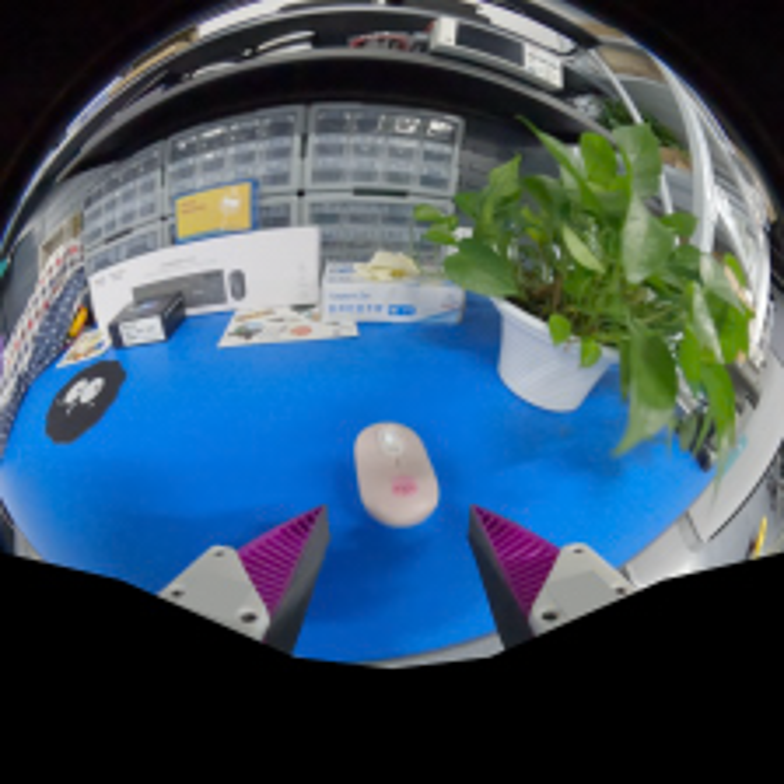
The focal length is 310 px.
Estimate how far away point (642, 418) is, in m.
0.113
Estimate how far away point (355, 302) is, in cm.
45.2
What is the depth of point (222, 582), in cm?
7.3
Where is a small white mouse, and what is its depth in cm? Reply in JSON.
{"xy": [397, 484], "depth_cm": 20.7}
